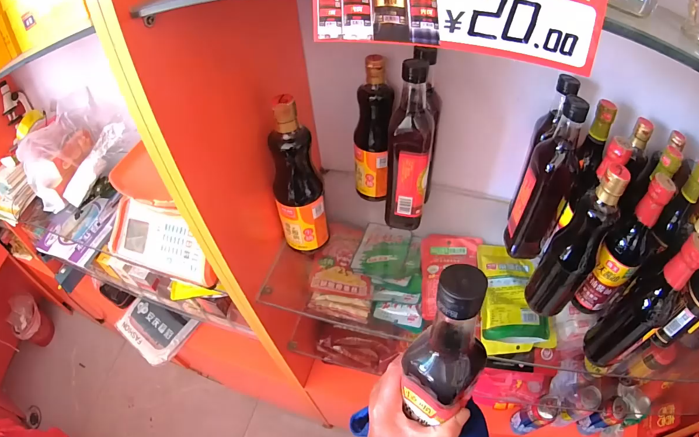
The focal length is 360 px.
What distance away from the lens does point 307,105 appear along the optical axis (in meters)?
0.554

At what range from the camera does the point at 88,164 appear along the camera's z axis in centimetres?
59.8

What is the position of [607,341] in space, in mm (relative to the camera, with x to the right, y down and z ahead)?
(330, 150, 350)

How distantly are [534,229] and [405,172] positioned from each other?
20.6 centimetres

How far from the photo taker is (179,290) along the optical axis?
60.8 cm

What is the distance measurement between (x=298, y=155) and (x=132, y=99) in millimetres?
220

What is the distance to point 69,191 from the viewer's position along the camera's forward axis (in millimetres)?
612

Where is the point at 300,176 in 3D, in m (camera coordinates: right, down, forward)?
(-0.061, -0.052, 0.443)

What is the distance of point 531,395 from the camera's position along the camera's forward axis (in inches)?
26.59

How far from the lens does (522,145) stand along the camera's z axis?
1.648 feet

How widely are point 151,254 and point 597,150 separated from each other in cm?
68.6

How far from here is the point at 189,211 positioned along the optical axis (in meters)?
0.340

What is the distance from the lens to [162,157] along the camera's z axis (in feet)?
0.939

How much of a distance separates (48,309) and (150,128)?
1.963 metres

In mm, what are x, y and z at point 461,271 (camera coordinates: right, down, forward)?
(69, 32, 214)

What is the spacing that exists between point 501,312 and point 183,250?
1.779ft

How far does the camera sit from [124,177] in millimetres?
530
